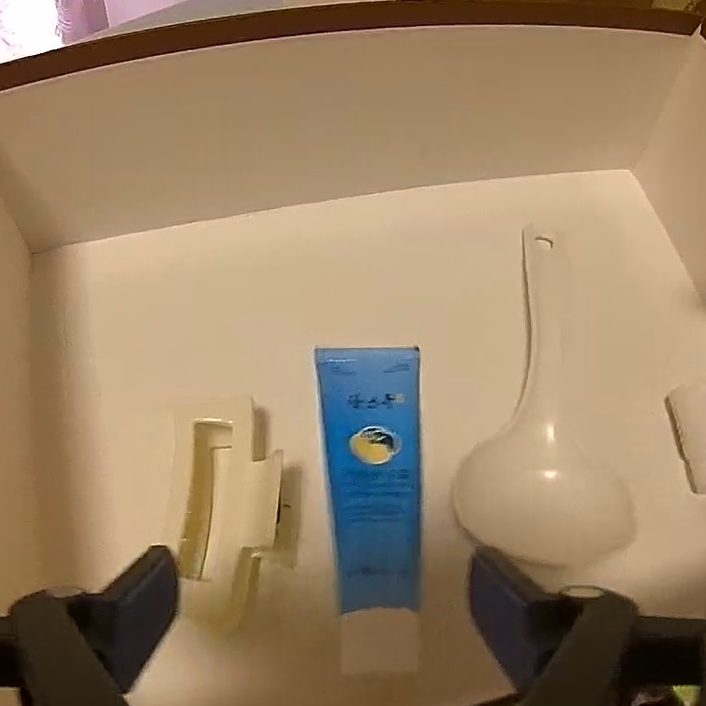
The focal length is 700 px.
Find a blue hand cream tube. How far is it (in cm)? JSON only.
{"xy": [369, 388], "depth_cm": 29.0}
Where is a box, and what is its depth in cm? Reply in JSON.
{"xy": [157, 215], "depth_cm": 32.2}
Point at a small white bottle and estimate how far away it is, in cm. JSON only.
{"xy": [701, 417], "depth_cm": 26.9}
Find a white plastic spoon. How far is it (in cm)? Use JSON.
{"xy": [530, 493], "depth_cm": 26.0}
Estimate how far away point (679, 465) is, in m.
0.28
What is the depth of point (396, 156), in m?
0.32
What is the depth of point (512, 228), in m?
0.34
